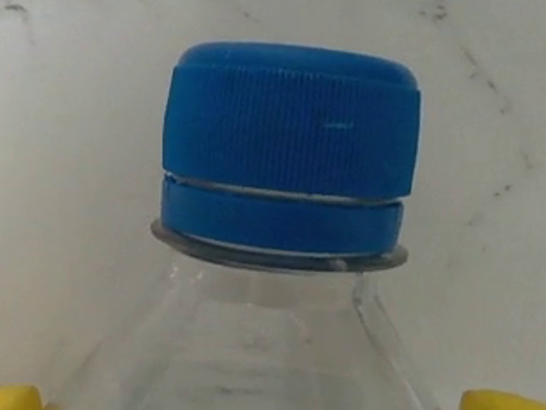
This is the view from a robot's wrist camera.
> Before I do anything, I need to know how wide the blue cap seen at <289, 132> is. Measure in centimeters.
3 centimeters
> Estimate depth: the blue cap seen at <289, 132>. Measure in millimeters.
75 millimeters
